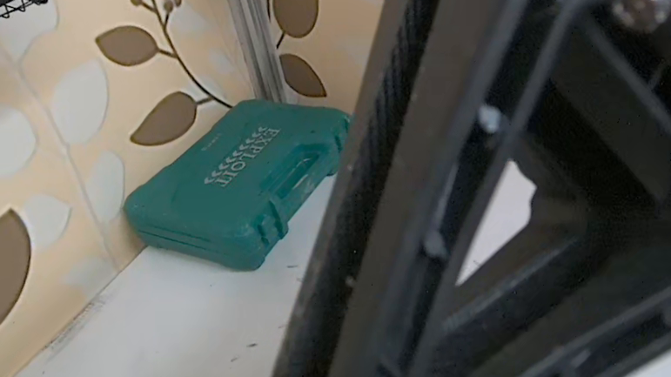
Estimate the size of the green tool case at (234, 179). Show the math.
True size ≈ 23.7 cm
Edge pixels: (178, 250), (295, 105)
Size in pixels = sqrt((295 - 178)^2 + (250 - 105)^2) = 186 px
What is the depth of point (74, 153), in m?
0.624
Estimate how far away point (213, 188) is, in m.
0.664
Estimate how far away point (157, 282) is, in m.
0.633
